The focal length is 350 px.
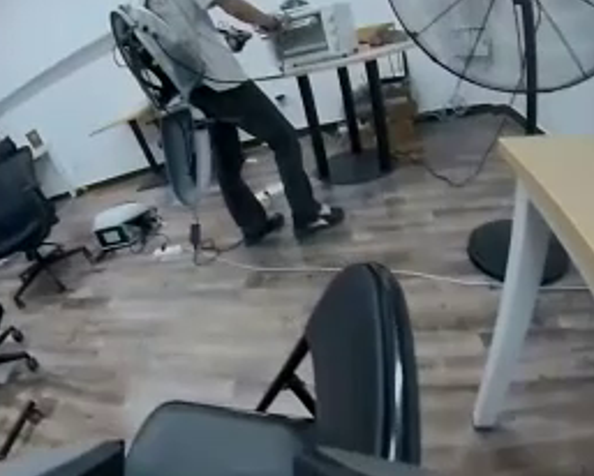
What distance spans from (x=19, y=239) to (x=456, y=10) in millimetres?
2483

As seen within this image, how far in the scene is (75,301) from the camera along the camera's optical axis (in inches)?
71.74

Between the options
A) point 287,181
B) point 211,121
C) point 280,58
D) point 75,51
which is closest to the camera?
point 211,121

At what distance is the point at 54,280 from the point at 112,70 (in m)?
2.160

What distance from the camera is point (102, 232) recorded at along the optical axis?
2.192m

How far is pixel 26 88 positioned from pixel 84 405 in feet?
12.176

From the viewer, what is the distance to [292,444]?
549mm

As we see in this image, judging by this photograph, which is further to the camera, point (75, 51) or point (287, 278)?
point (75, 51)

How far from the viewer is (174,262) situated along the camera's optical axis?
76.58 inches

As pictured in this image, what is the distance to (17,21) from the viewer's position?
253.8 centimetres

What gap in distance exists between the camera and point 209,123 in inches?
57.83

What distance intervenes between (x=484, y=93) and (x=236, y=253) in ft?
8.150

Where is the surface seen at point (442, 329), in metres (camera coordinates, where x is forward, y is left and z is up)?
(1.203, -0.518, -0.307)

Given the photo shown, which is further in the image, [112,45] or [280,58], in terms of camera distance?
[112,45]

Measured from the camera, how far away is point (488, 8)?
3.219 feet

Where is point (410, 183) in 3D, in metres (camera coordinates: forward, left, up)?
(2.114, -0.674, 0.324)

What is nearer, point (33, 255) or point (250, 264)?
point (250, 264)

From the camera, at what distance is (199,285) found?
1.700 m

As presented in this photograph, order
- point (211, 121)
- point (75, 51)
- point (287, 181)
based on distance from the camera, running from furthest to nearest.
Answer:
point (75, 51)
point (287, 181)
point (211, 121)

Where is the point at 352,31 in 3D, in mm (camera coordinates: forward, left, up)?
(1857, -341, 1136)

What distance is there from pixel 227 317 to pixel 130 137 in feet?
9.113

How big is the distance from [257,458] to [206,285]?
1.230m

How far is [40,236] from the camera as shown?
193.5 centimetres
